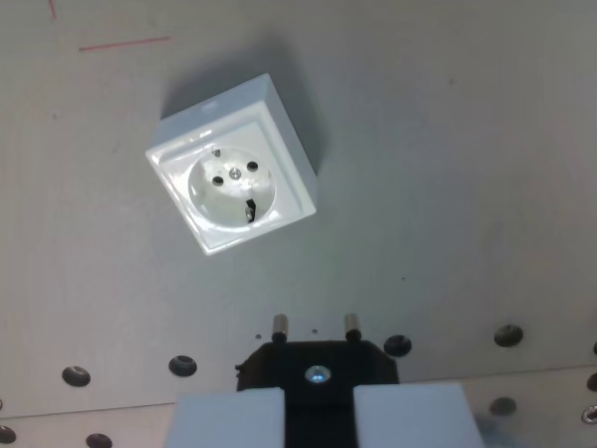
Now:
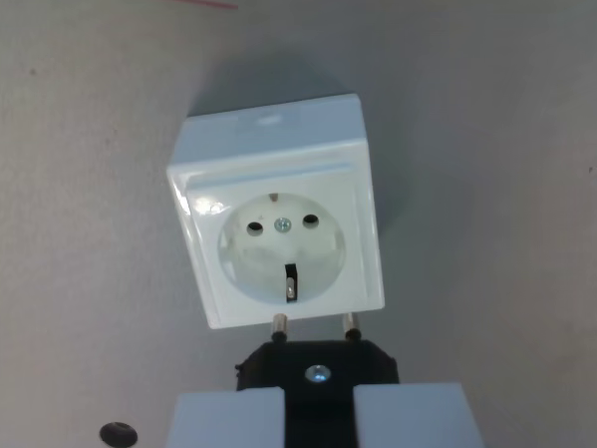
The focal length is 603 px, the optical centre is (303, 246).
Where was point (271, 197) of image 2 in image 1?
[214, 153]
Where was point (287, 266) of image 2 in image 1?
[247, 202]
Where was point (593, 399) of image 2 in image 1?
[528, 257]
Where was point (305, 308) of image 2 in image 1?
[261, 225]
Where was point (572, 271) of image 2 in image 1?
[470, 160]
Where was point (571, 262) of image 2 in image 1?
[467, 154]
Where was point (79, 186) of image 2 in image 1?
[104, 186]
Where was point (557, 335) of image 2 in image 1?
[478, 213]
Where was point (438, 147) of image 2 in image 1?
[337, 94]
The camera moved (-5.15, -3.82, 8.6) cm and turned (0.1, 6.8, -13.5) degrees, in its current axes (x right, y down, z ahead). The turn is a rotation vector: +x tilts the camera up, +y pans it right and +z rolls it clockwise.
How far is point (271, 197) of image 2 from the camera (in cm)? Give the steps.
In image 1: (214, 153)
Lens distortion: small
Without the rotation = (214, 153) rotated by (-0.1, -6.8, 13.5) degrees = (165, 125)
Shift in x = 165 - 271 = -106 px
Pixels from centre = 165 - 303 = -138 px
Depth = (focal length * move right - pixels from centre * move ahead) / shift = (603 * (-5.15) - (-138) * 8.6) / (-106) = (-3105.45 - (-1186.8)) / (-106) = -1918.65 / (-106) = 18.1 cm
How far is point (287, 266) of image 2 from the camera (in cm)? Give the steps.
In image 1: (247, 202)
Lens distortion: small
Without the rotation = (247, 202) rotated by (-0.1, -6.8, 13.5) degrees = (186, 182)
Shift in x = 186 - 287 = -101 px
Pixels from centre = 186 - 303 = -117 px
Depth = (focal length * move right - pixels from centre * move ahead) / shift = (603 * (-5.15) - (-117) * 8.6) / (-101) = (-3105.45 - (-1006.2)) / (-101) = -2099.25 / (-101) = 20.8 cm
